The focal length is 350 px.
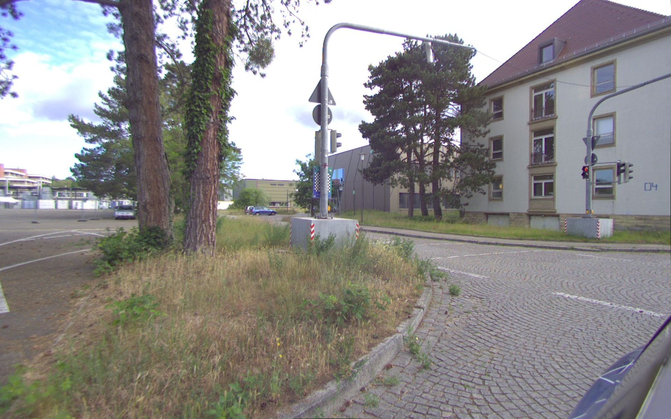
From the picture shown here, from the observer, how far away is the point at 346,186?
56.2 m

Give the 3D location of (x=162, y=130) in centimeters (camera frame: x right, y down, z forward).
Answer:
(-383, -164, 787)

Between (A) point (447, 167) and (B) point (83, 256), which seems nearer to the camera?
(B) point (83, 256)

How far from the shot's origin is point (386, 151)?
33.7 m

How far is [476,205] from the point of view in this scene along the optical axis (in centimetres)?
3322

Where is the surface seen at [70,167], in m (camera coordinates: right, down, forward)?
(-27.36, -3.81, 36.43)

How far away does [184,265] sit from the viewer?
21.7ft

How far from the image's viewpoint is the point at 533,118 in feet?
92.5

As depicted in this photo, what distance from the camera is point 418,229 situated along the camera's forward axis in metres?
20.9

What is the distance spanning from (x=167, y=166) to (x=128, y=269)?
2754 millimetres

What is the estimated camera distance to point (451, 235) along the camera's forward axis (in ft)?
58.5

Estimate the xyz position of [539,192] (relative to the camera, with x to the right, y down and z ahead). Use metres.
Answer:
(17.81, -1.08, 29.60)

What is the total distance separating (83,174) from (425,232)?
36756mm

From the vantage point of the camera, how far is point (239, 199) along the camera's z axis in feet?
216

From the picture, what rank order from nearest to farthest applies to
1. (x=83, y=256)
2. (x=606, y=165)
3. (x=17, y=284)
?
(x=17, y=284), (x=83, y=256), (x=606, y=165)

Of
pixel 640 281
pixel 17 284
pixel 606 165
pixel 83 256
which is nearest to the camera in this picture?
pixel 17 284

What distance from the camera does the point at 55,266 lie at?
284 inches

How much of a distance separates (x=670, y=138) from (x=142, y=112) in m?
27.8

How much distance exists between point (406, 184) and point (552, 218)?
459 inches

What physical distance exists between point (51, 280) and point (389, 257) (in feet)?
20.6

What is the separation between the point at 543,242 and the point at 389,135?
17034 mm

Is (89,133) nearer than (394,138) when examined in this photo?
No

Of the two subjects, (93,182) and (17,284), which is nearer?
(17,284)
